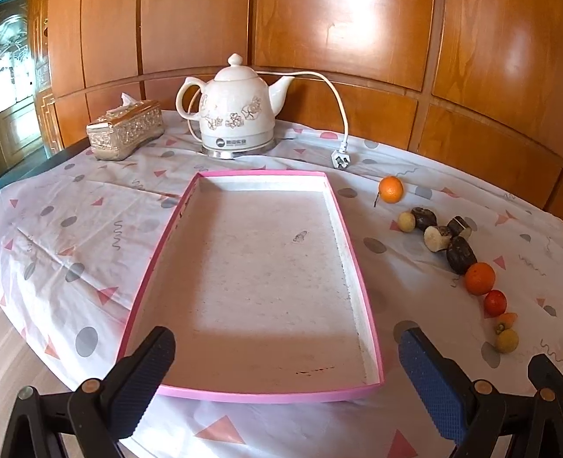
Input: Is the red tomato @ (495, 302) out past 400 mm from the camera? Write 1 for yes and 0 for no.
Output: 0
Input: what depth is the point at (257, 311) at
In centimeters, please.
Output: 22.2 cm
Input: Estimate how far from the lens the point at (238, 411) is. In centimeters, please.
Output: 15.5 cm
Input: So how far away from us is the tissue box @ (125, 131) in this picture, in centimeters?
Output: 49.7 cm
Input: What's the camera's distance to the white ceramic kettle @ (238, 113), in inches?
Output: 17.3 in
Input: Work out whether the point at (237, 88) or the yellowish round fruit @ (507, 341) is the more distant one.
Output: the point at (237, 88)
